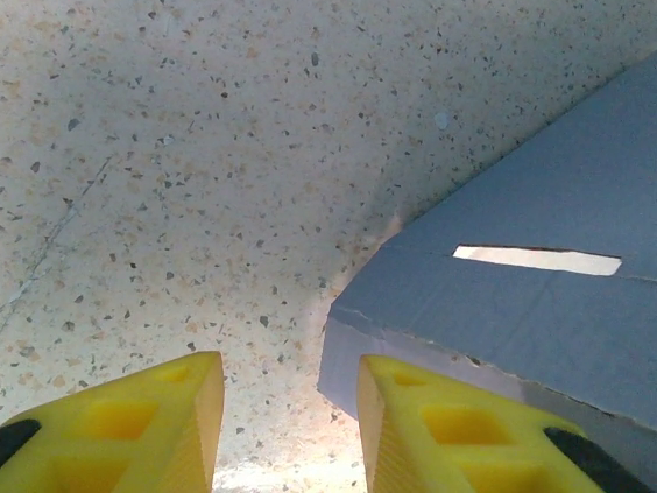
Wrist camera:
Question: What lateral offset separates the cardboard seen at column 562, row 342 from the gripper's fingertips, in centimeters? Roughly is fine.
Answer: 5 right

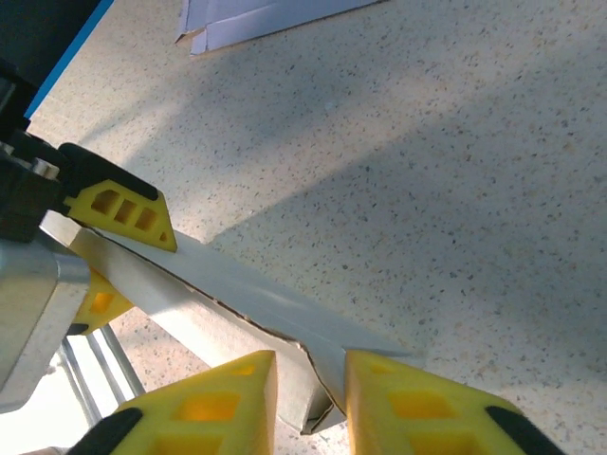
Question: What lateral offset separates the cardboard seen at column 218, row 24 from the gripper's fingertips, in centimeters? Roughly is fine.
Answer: 10 left

